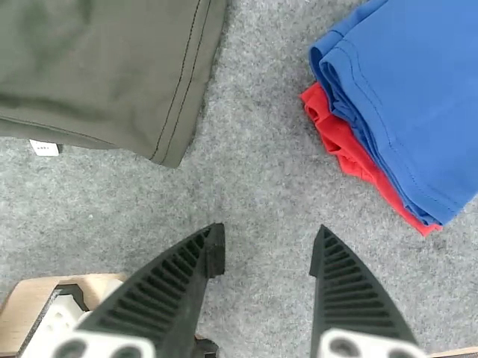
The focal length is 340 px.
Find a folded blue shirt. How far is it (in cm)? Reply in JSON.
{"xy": [418, 98], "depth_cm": 22.4}
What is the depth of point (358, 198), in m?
0.264
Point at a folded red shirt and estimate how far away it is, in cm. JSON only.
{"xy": [336, 137], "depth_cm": 23.4}
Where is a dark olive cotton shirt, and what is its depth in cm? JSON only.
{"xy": [98, 67], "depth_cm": 21.8}
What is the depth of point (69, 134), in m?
0.217
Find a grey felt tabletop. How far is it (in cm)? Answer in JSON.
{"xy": [254, 165], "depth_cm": 24.1}
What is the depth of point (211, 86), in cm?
23.2
